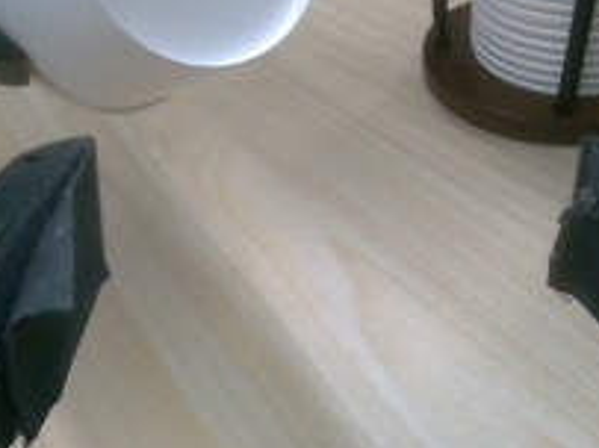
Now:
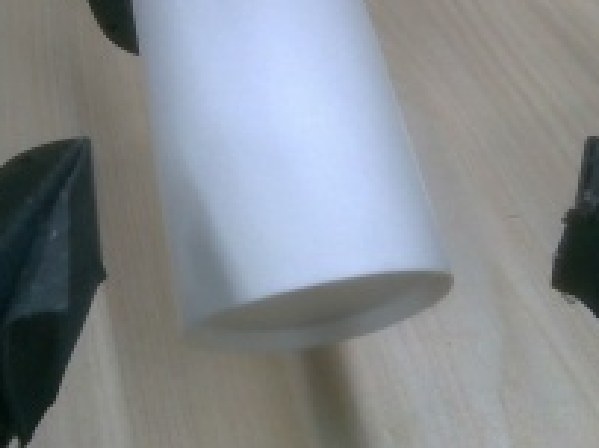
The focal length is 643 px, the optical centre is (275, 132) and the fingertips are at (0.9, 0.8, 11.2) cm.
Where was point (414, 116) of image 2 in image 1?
[243, 157]
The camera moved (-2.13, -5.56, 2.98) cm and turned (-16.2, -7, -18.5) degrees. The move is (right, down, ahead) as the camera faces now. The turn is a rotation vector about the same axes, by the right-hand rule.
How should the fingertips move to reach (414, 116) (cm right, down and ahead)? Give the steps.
Match in image 1: (243, 157)
Lens distortion: small
Without the rotation = (243, 157) rotated by (16.2, 7, 18.5) degrees = (345, -24)
Disparity in y = -24 - 116 = -140 px
Pixels from centre = -24 - 132 = -156 px
Depth = (focal length * move down - pixels from centre * move ahead) / disparity = (643 * (-5.56) - (-156) * 2.98) / (-140) = (-3575.08 - (-464.88)) / (-140) = -3110.2 / (-140) = 22.2 cm
Right of the camera = (x - centre x) * depth / focal length = (414 - 275) * 22.2 / 643 = 4.8 cm
Down from the camera = (y - centre y) * depth / focal length = (116 - 132) * 22.2 / 643 = -0.6 cm
Offset = (right, down, depth) - fingertips = (4.8, -0.6, 22.2) - (0.9, 0.8, 11.2) = (3.9, -1.4, 11.0) cm
If I closed now, would that point be between the fingertips? no
